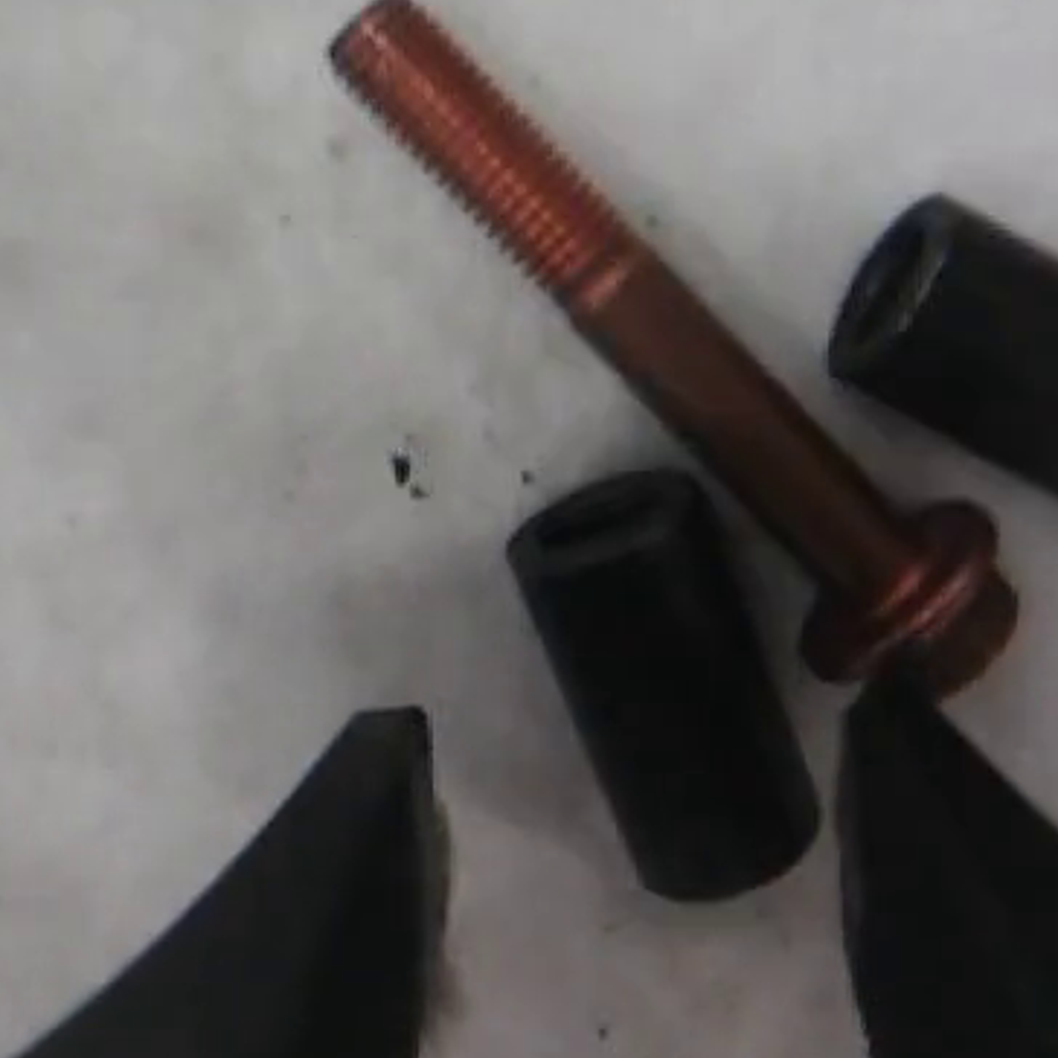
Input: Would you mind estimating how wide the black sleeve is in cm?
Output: About 1.6 cm
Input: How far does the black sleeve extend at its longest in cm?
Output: About 3.4 cm
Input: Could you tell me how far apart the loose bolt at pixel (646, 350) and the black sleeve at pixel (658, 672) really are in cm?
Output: About 2.4 cm
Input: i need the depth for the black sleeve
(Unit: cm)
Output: About 10.7 cm
